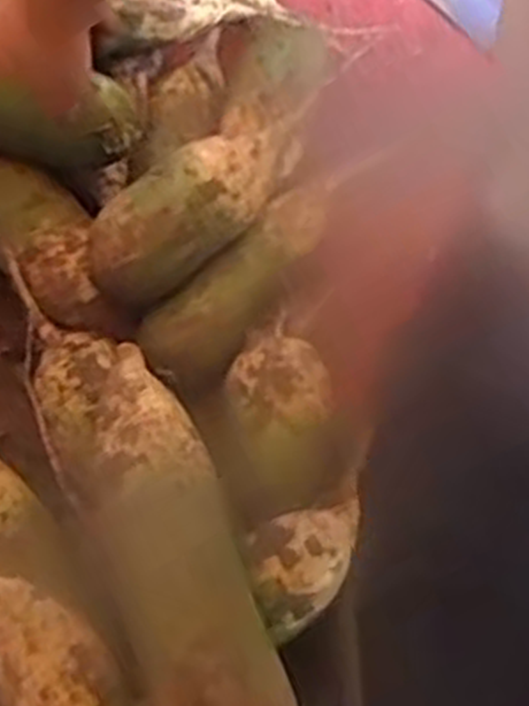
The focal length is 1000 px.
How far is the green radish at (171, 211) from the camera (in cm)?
64.5
